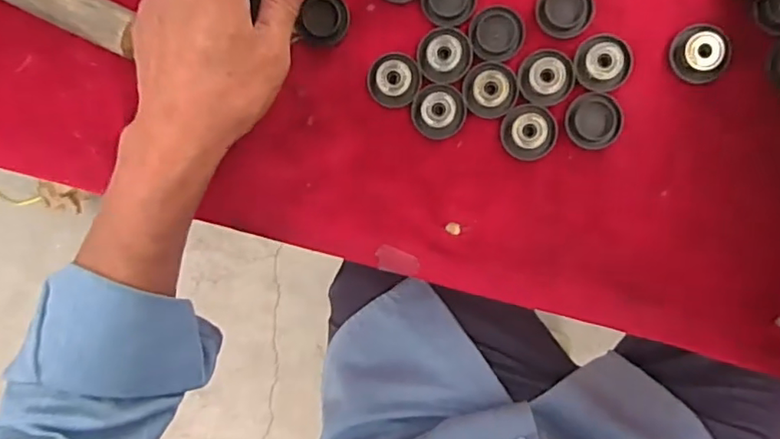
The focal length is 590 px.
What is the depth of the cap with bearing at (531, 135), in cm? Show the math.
Opposite edges: (528, 104), (528, 161)
Actual size: about 3.5 cm
Size in the image = 161 - 104 = 57 px
Distance from the camera = focal length * actual size / size in the image = 590 * 3.5 / 57 = 36.2 cm
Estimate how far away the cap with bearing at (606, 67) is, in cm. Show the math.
Opposite edges: (574, 63), (632, 63)
Actual size: about 3.4 cm
Size in the image = 632 - 574 = 58 px
Distance from the camera = focal length * actual size / size in the image = 590 * 3.4 / 58 = 34.6 cm
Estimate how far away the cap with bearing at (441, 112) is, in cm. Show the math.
Opposite edges: (410, 112), (466, 112)
Actual size: about 3.4 cm
Size in the image = 466 - 410 = 56 px
Distance from the camera = focal length * actual size / size in the image = 590 * 3.4 / 56 = 35.8 cm
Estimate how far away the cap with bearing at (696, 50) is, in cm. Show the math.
Opposite edges: (668, 53), (731, 53)
Actual size: about 3.7 cm
Size in the image = 731 - 668 = 63 px
Distance from the camera = focal length * actual size / size in the image = 590 * 3.7 / 63 = 34.7 cm
